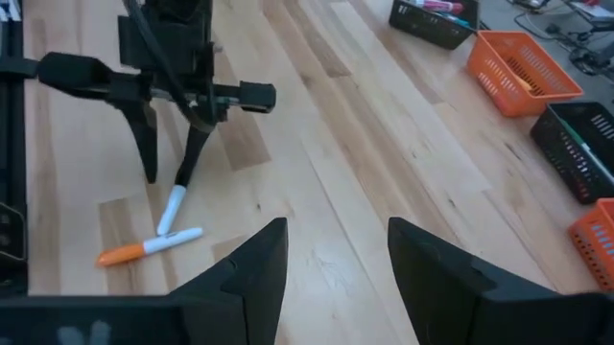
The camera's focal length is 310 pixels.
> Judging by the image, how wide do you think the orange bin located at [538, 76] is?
That'd be about 15.4 cm.
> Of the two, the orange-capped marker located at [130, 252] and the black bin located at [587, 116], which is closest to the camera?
The orange-capped marker is the nearer one.
